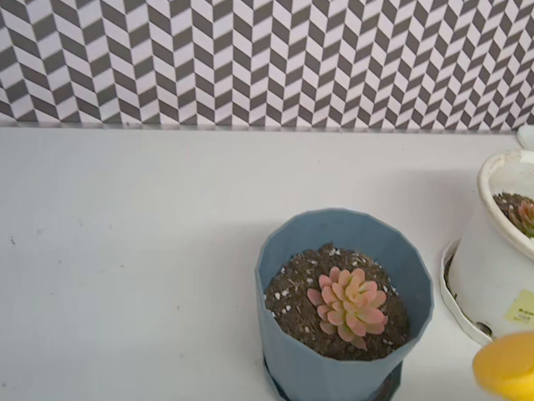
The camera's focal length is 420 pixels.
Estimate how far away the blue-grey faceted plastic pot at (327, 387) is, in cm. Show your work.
True span ≈ 14.1 cm
Edge pixels: (259, 323), (432, 307)
Apparent span = sqrt((432 - 259)^2 + (323 - 307)^2) = 174 px
Distance from the camera = focal length * true span / apparent span = 420 * 14.1 / 174 = 34.0 cm
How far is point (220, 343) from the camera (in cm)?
41.0
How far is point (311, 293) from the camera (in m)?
0.355
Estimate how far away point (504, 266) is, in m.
0.415
